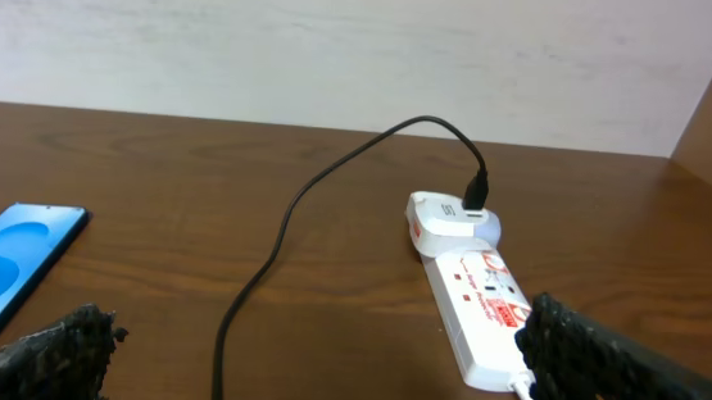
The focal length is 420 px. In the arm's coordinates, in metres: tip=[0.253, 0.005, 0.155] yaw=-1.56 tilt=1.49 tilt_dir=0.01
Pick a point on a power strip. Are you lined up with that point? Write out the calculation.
Power strip: pixel (484, 307)
Going straight down, the gripper lands: below the picture
Offset right in the picture: about 0.132 m
Offset up in the picture: about 0.153 m
Picture right, in the arm's axes = (cos(yaw), sin(yaw)) = (cos(-1.56), sin(-1.56)) = (0.011, -1.000)
Picture up, in the arm's axes = (-sin(yaw), cos(yaw)) = (1.000, 0.011)
Move = offset right * picture right + offset up * picture up = 0.132 * (0.011, -1.000) + 0.153 * (1.000, 0.011) = (0.154, -0.130) m
Target = tip + move = (0.253, 0.005) + (0.154, -0.130) = (0.407, -0.125) m
Length of the move = sqrt(0.154^2 + (-0.130)^2) = 0.202 m
Lined up (within 0.02 m)? 0.202 >= 0.02, so no
